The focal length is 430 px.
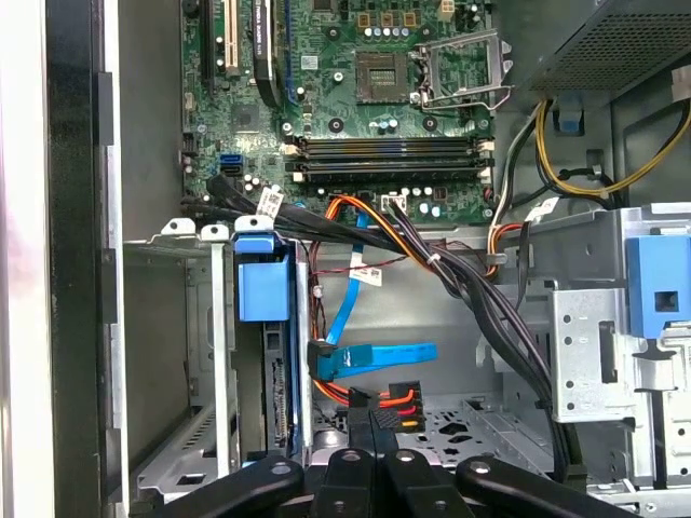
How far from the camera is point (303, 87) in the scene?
342 mm

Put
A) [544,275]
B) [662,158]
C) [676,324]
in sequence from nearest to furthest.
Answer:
[676,324], [544,275], [662,158]

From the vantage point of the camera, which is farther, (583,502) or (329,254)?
(329,254)

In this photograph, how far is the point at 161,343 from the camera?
28.7 centimetres

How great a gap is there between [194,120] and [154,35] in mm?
68

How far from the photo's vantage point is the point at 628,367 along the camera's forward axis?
197 mm

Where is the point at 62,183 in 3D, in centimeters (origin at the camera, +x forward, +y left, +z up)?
(17.6, 11.7, 3.3)

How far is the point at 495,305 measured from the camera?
0.870 feet

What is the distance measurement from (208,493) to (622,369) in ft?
0.622

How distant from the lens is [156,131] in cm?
27.8

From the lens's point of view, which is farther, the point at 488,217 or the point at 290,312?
the point at 488,217

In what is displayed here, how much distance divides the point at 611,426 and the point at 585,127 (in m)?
0.259

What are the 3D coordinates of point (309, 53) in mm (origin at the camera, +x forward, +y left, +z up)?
(344, 27, 170)

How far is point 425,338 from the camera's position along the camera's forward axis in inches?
14.05

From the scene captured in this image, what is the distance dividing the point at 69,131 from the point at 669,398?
291 mm

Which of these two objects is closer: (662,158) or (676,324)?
(676,324)

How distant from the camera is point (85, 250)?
17.6 centimetres

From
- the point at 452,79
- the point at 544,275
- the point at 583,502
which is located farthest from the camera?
the point at 452,79

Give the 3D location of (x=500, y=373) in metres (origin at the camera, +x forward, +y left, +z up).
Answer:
(0.356, -0.131, -0.092)

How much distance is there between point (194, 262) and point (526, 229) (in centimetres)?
25.0

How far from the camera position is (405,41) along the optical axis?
34.5 centimetres

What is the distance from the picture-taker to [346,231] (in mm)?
279

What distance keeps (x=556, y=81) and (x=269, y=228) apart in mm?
245
